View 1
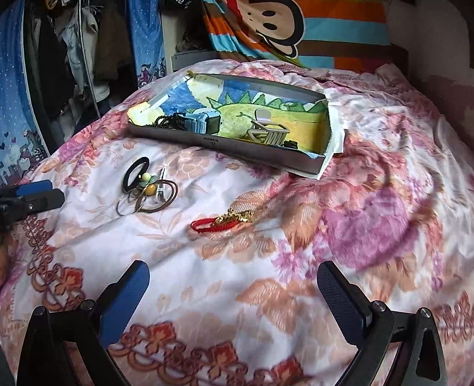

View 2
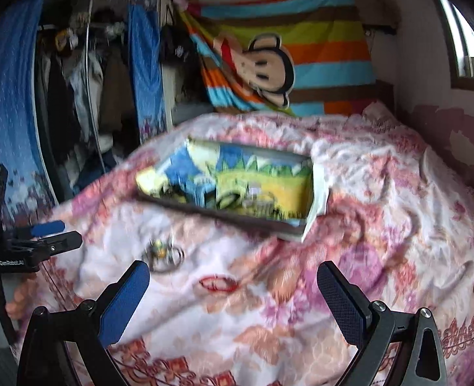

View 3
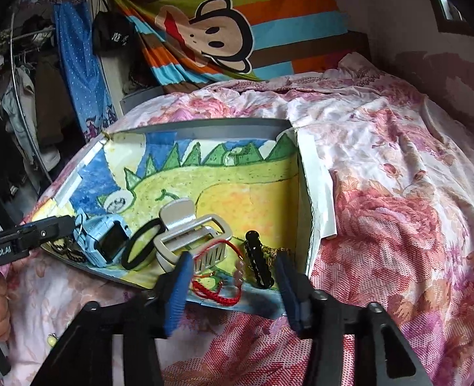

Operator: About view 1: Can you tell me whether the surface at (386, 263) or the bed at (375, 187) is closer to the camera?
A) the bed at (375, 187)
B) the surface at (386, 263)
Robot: B)
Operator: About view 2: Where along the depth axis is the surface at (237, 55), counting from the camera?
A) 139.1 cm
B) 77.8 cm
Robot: A)
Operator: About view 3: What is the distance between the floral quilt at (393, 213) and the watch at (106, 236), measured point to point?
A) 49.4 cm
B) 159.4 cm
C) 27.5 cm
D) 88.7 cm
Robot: C)
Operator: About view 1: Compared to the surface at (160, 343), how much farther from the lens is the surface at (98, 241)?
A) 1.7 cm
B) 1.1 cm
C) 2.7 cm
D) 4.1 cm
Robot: D)
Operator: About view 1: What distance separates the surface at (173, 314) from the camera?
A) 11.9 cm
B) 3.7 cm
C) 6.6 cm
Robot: A)
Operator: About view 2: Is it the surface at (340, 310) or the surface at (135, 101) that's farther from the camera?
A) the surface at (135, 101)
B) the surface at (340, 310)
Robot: A)
